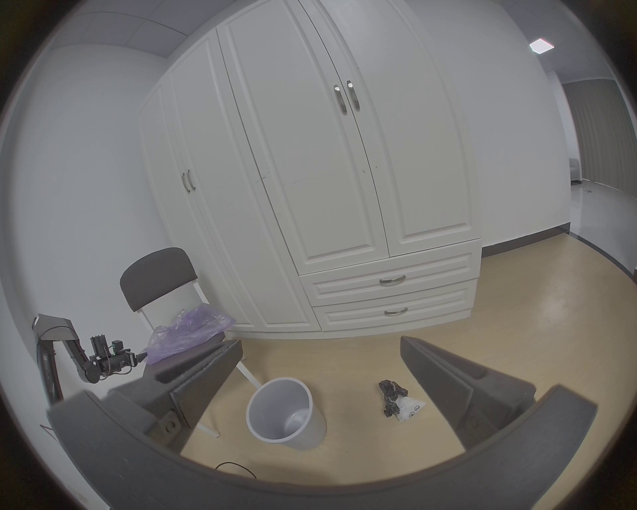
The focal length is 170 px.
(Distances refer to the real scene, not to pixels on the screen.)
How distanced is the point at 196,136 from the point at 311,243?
737 mm

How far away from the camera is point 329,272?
2.400ft

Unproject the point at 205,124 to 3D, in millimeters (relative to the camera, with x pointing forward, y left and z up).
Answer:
(561, 500, 579)

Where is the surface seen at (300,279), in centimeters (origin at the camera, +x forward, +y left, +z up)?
(78.2, 8.3, -11.0)

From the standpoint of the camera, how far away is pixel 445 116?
1.301ft

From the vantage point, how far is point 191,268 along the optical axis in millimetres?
735

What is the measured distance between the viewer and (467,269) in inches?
23.04

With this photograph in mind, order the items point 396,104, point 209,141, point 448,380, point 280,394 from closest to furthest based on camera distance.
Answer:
point 448,380, point 396,104, point 280,394, point 209,141

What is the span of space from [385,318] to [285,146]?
34.06 inches

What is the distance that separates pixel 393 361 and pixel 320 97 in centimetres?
110.1

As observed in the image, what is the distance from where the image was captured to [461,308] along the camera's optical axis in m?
0.67

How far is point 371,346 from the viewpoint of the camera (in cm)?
79.3

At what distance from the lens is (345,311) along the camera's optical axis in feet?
2.65

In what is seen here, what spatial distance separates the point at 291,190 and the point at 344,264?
361 millimetres

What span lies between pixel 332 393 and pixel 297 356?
31.1 centimetres

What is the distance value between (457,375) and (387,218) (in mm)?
610

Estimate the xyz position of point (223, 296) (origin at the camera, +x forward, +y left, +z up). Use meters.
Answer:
(0.975, 0.593, -0.257)

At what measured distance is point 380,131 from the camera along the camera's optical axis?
0.48m

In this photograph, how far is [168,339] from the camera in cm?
49.8

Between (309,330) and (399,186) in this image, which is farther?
(309,330)

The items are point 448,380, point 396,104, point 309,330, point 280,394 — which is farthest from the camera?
point 309,330

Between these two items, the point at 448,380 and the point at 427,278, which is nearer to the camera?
the point at 448,380

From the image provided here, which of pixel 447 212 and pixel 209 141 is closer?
pixel 447 212
